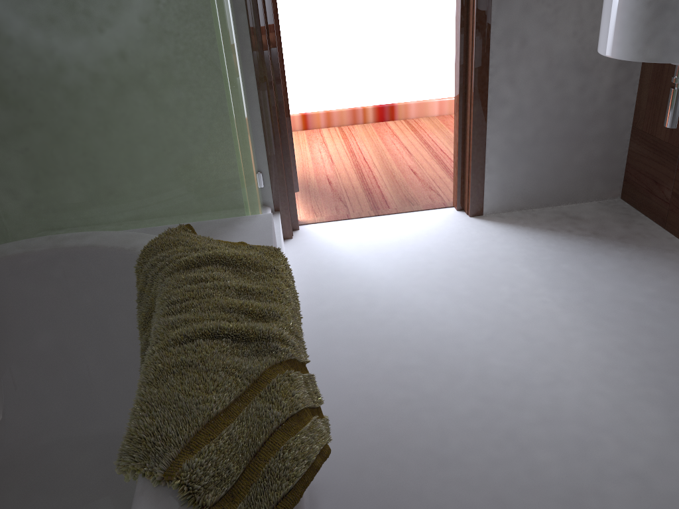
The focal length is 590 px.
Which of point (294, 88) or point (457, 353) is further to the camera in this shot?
point (294, 88)

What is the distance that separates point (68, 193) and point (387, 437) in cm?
100

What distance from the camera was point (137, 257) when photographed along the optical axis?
133 cm

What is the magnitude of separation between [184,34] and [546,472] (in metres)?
1.27

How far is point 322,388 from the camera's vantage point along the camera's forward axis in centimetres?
160

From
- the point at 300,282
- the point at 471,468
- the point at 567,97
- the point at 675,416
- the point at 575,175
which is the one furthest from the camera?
the point at 575,175

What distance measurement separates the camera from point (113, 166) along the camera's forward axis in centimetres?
146

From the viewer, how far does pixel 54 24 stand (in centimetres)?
130

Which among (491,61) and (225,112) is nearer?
(225,112)

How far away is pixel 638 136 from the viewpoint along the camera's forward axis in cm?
234

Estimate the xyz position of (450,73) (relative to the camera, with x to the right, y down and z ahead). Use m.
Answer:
(0.71, -1.16, 3.78)

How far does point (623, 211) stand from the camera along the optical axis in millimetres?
2413

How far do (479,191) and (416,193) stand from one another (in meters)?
0.38

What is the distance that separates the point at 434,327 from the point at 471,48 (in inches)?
42.3

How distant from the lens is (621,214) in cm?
239

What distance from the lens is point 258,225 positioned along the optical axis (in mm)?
1483

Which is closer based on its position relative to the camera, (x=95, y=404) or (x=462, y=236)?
(x=95, y=404)

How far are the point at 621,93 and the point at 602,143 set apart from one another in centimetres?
20

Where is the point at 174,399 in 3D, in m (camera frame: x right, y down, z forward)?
(-0.23, 0.21, 0.84)

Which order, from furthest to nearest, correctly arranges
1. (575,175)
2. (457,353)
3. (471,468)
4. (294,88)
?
(294,88)
(575,175)
(457,353)
(471,468)

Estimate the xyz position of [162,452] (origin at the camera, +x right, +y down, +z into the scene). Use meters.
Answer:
(-0.23, 0.25, 0.75)

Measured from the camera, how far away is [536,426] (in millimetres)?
1417

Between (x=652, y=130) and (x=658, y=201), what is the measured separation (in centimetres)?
27
